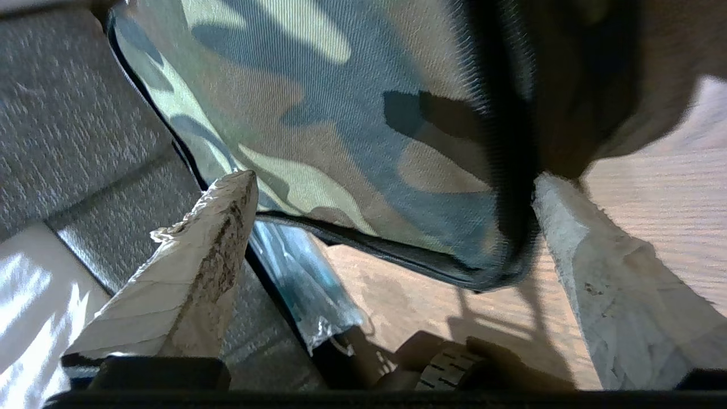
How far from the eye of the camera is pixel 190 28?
19.9cm

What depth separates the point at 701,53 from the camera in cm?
20.2

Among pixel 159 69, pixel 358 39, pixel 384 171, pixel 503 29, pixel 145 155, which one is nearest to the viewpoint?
pixel 503 29

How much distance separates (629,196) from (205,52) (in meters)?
0.301

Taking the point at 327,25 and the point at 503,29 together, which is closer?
the point at 503,29

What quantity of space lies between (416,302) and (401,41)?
48.7 centimetres

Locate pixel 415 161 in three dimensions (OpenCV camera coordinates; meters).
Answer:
(0.021, -0.019, 0.159)

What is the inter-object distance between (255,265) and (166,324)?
70.8 cm

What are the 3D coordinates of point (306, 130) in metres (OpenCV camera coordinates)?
(-0.031, -0.040, 0.197)

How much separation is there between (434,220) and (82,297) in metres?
0.630

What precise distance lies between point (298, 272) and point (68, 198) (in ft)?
1.245

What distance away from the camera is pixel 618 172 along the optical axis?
10.44 inches

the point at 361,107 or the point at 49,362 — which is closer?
the point at 361,107

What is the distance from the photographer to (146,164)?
0.614 metres

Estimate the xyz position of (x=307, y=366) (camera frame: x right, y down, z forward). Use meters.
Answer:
(-0.130, 0.355, 0.818)

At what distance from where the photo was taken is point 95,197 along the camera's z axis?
57.0 cm

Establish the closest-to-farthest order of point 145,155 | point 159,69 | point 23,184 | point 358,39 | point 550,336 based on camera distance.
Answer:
point 358,39 < point 159,69 < point 550,336 < point 23,184 < point 145,155

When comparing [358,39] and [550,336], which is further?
[550,336]

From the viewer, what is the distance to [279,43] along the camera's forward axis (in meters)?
0.162

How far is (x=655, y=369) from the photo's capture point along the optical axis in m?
0.070

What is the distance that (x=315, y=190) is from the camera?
0.235m

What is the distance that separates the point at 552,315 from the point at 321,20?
1.224ft

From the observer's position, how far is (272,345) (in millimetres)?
764
